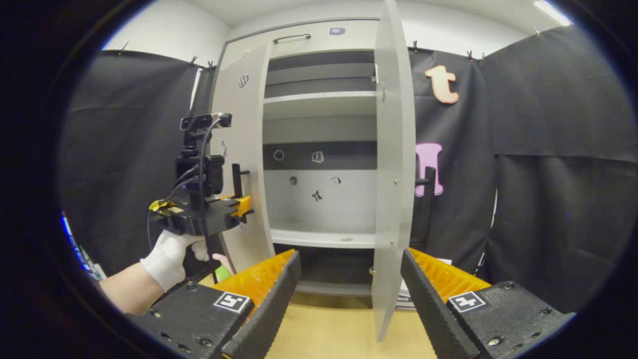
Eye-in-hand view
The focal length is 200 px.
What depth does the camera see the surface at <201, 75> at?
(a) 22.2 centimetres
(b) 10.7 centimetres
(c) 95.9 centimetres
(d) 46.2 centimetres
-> (c)
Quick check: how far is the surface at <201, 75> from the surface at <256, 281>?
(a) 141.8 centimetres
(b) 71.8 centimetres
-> (a)
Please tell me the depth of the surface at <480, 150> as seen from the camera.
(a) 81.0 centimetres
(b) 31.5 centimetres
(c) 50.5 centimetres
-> (a)
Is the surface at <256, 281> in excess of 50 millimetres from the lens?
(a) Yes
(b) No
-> (a)
